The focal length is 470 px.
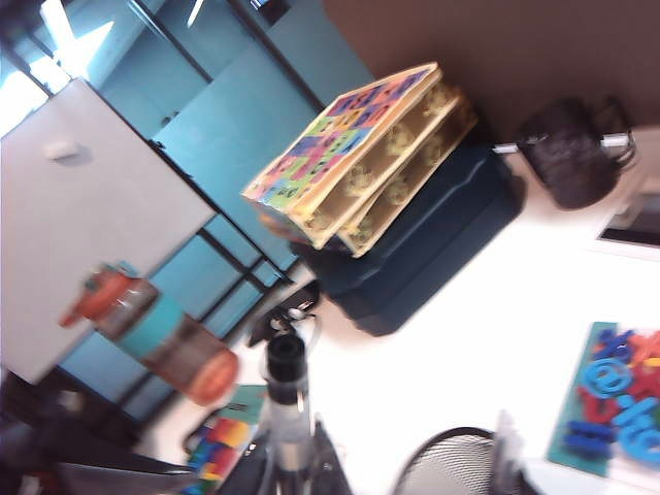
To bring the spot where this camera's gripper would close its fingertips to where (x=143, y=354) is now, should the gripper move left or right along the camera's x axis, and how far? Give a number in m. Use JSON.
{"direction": "left", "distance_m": 0.283}

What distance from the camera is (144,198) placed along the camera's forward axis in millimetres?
2320

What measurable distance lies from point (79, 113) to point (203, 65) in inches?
49.84

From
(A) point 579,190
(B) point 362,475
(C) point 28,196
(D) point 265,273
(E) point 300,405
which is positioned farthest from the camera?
(D) point 265,273

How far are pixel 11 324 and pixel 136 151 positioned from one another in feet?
3.147

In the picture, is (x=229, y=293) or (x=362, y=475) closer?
(x=362, y=475)

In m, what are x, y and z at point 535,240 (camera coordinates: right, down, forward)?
(0.228, -0.006, 0.538)

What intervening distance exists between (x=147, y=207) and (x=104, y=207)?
0.629 feet

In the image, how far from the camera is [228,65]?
3079 millimetres

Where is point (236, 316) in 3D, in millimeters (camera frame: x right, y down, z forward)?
(-629, 443, 2970)

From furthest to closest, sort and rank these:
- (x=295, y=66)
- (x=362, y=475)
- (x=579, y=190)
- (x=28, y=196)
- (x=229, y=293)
(x=295, y=66) > (x=229, y=293) > (x=28, y=196) > (x=579, y=190) > (x=362, y=475)

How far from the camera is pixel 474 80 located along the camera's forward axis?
613mm

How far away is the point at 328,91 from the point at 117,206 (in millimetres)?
1715

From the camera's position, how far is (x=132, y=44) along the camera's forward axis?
3.090m

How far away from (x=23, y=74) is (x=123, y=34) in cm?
82.3

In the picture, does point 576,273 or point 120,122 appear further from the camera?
point 120,122

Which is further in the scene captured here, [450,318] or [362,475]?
[450,318]

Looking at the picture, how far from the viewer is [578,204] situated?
20.70 inches

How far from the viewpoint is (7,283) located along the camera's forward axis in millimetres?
2078

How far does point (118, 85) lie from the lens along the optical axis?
10.067ft

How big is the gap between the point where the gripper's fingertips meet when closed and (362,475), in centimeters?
41.0

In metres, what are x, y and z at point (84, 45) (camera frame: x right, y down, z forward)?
(-1.615, -1.283, 3.017)

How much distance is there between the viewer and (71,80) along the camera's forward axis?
212.8 cm

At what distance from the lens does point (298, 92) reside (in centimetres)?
323.4

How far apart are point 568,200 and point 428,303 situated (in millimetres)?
199

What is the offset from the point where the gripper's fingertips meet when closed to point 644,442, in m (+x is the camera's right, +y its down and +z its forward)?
(0.211, 0.092, 0.212)

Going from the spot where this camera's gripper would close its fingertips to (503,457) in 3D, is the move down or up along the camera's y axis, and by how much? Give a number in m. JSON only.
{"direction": "down", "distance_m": 0.077}
